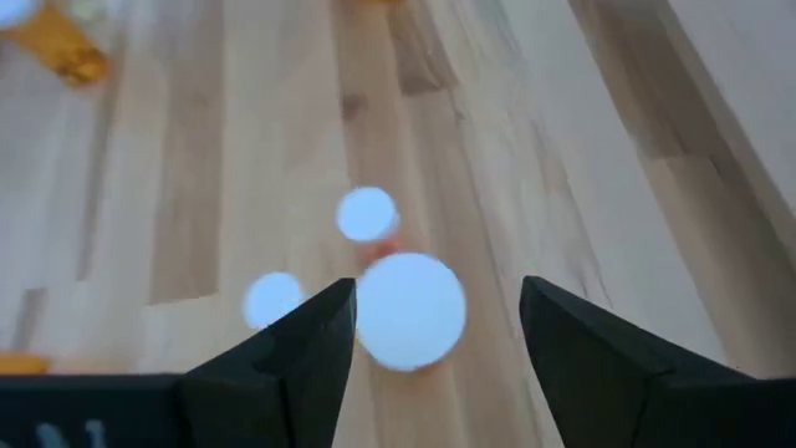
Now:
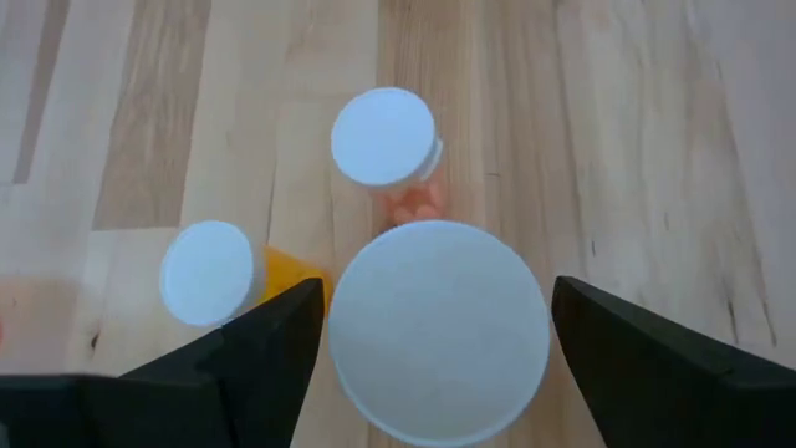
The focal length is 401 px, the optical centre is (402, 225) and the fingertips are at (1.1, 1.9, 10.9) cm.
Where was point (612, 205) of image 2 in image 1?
[509, 239]
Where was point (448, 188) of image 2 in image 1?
[405, 242]
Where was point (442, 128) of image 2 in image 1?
[396, 205]
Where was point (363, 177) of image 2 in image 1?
[360, 238]
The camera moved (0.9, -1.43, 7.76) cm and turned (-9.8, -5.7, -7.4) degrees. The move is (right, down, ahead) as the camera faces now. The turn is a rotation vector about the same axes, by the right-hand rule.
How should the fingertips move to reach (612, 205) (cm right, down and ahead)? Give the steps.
Same point in image 1: (509, 239)
Lens distortion: small
Corrected for the turn = (509, 239) rotated by (9.8, 5.7, 7.4) degrees = (555, 186)
Parallax in x = 555 - 612 = -57 px
Pixels from centre = 555 - 402 = 153 px
Depth = (focal length * move right - pixels from centre * move ahead) / parallax = (401 * 0.9 - 153 * 7.76) / (-57) = (360.9 - 1187.28) / (-57) = -826.38 / (-57) = 14.5 cm
Right of the camera = (x - centre x) * depth / focal length = (612 - 402) * 14.5 / 401 = 7.6 cm
Down from the camera = (y - centre y) * depth / focal length = (205 - 225) * 14.5 / 401 = -0.7 cm
Offset = (right, down, depth) - fingertips = (7.6, -0.7, 14.5) - (1.1, 1.9, 10.9) = (6.5, -2.6, 3.6) cm
Between the fingers? no
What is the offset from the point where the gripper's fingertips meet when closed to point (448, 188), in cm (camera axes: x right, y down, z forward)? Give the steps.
Same point in image 1: (405, 242)
Lens distortion: small
Corrected for the turn = (405, 242) rotated by (9.8, 5.7, 7.4) degrees = (447, 176)
Parallax in y = 176 - 188 = -12 px
Pixels from centre = 176 - 225 = -49 px
Depth = (focal length * move down - pixels from centre * move ahead) / parallax = (401 * (-1.43) - (-49) * 7.76) / (-12) = (-573.43 - (-380.24)) / (-12) = -193.19 / (-12) = 16.1 cm
Right of the camera = (x - centre x) * depth / focal length = (448 - 402) * 16.1 / 401 = 1.8 cm
Down from the camera = (y - centre y) * depth / focal length = (188 - 225) * 16.1 / 401 = -1.5 cm
Offset = (right, down, depth) - fingertips = (1.8, -1.5, 16.1) - (1.1, 1.9, 10.9) = (0.7, -3.4, 5.2) cm
Between the fingers? no
